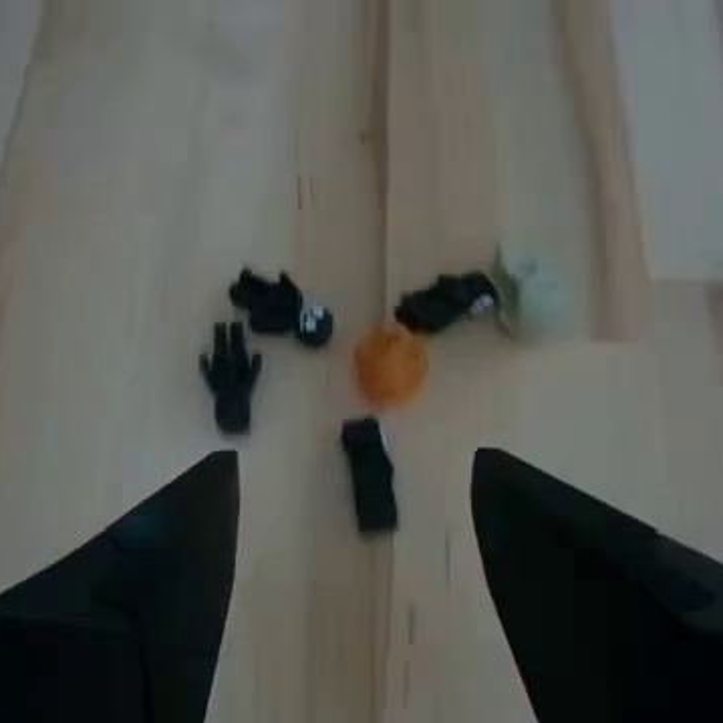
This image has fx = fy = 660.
**Question:** Quick one: is the orange blob located at (393, 349) under 2 inches wide?
**Answer:** Yes.

**Question:** distance camera the orange blob located at (393, 349)
**Answer:** The orange blob located at (393, 349) sits about 7.9 inches away.

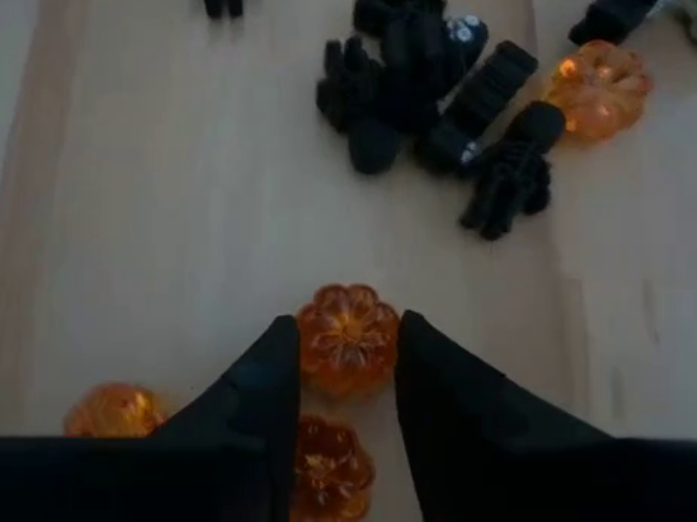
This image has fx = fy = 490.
**Question:** distance camera the small translucent orange pumpkin trinket located at (599, 86)
**Answer:** The small translucent orange pumpkin trinket located at (599, 86) sits about 4.6 inches away.

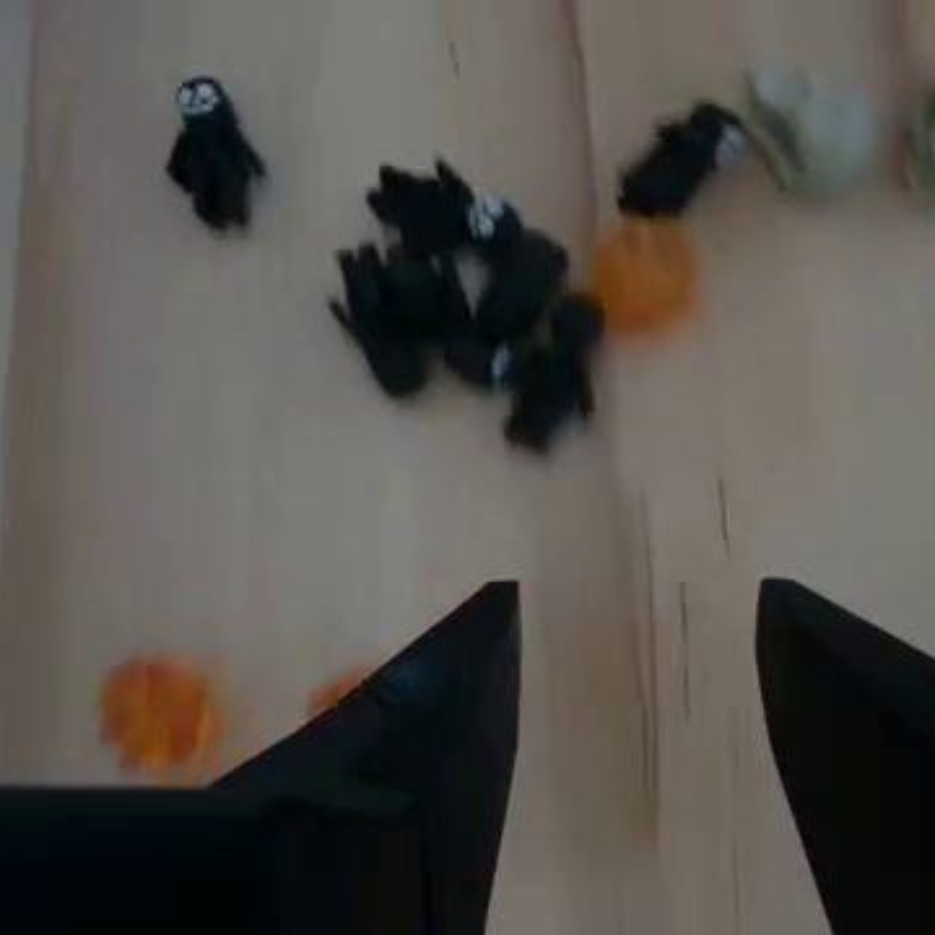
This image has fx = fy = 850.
**Question:** distance camera the small translucent orange pumpkin trinket located at (645, 258)
**Answer:** The small translucent orange pumpkin trinket located at (645, 258) sits about 7.1 inches away.

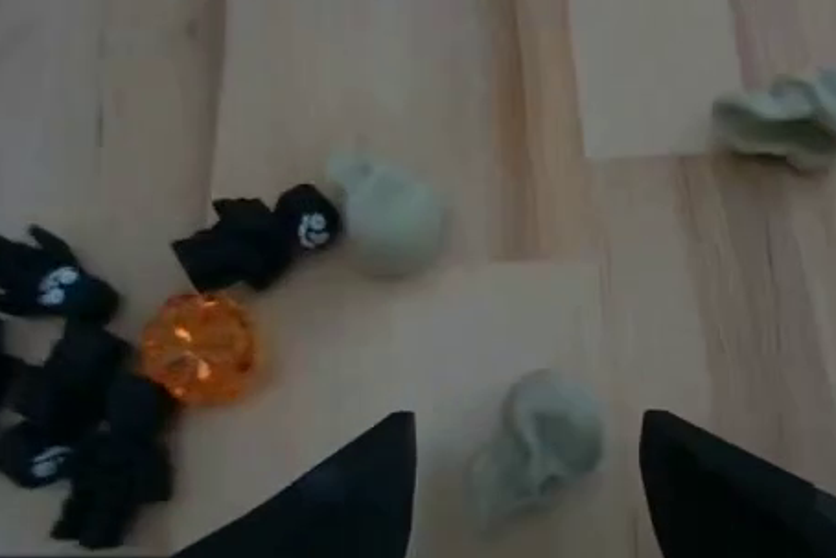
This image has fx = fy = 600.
**Question:** distance camera the orange blob located at (197, 347)
**Answer:** The orange blob located at (197, 347) sits about 4.8 inches away.

